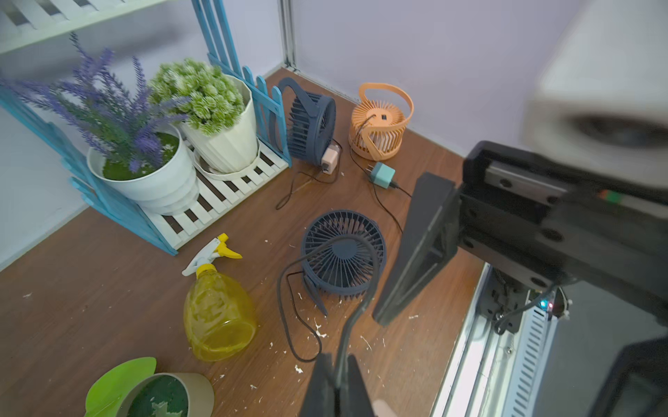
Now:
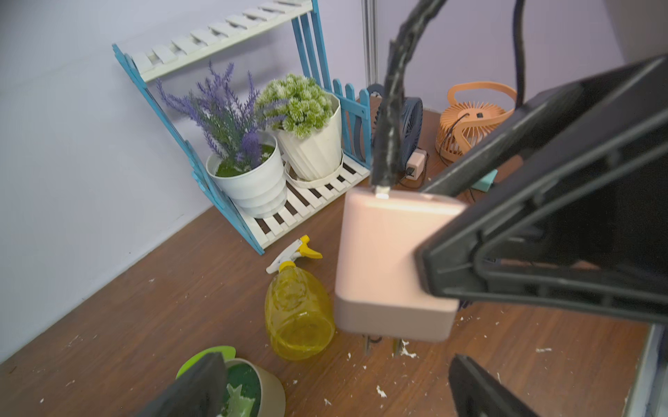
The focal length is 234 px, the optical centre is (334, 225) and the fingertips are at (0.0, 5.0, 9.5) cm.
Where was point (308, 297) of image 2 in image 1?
[227, 306]
